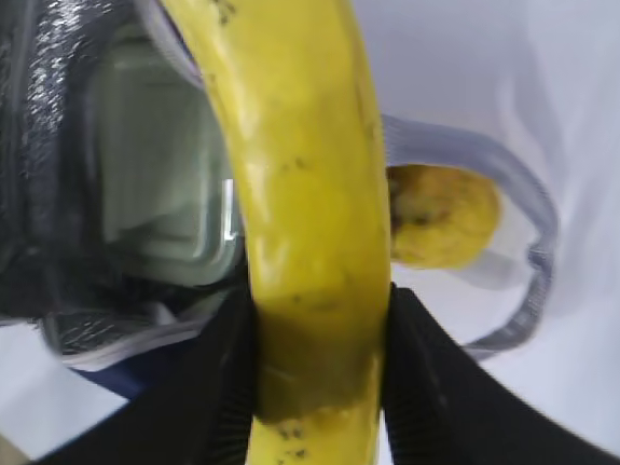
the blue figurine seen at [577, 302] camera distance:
not in the image
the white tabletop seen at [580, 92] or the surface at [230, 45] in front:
the surface at [230, 45]
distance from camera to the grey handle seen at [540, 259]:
28 cm
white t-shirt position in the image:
not visible
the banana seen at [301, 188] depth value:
9 cm
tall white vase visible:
no
